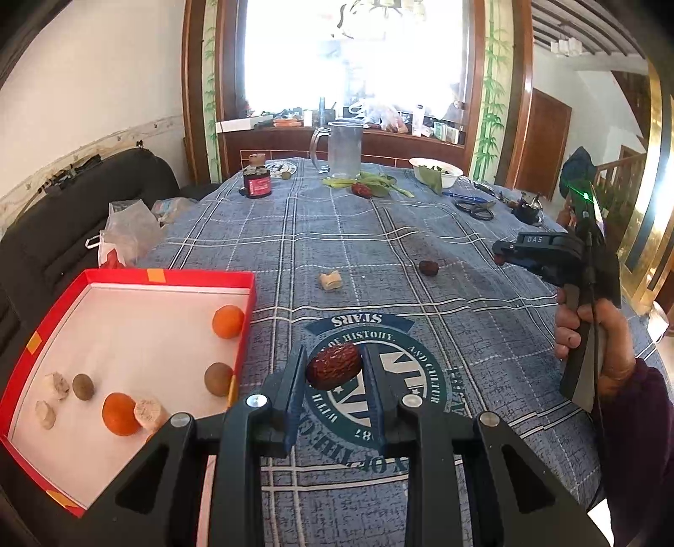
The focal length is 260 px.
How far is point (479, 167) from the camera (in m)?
1.07
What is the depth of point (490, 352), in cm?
21.7
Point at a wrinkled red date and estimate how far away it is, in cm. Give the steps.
Position in the image: (338, 363)
Endpoints: (323, 348), (342, 383)
Apparent size = √((342 − 323)² + (383 − 348)²) = 40 px
Physical size ≈ 1.8 cm
Depth = focal length × physical size ÷ apparent size = 260 × 1.8 ÷ 40 = 11.7 cm
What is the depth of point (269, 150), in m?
1.10
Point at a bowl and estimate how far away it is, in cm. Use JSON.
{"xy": [453, 173], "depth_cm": 61.5}
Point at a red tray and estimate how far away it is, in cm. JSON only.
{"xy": [137, 331], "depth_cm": 20.3}
